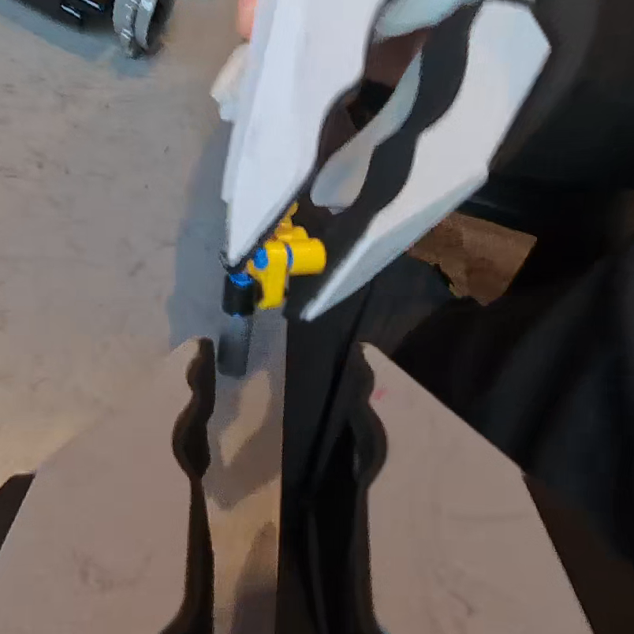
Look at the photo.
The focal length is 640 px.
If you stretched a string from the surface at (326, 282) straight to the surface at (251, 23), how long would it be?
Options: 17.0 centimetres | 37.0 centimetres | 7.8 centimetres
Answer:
7.8 centimetres
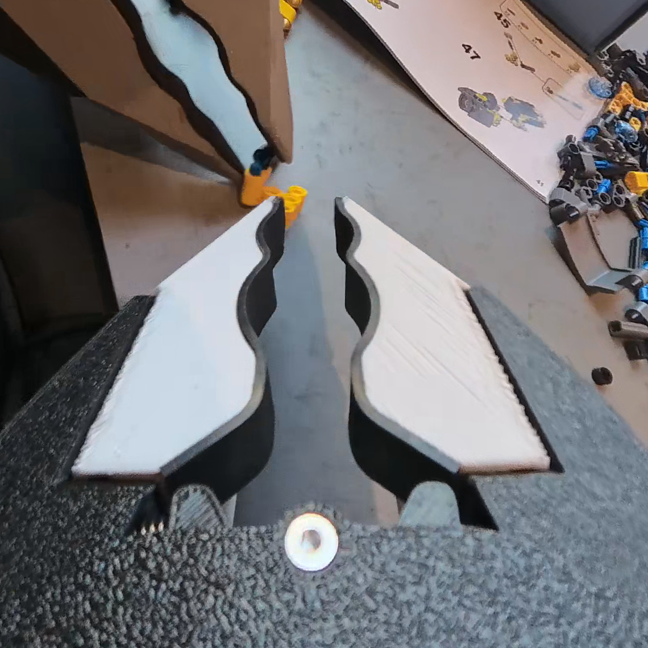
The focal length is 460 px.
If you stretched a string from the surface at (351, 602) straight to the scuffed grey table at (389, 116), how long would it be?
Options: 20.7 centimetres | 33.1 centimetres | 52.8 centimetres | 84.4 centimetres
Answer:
20.7 centimetres
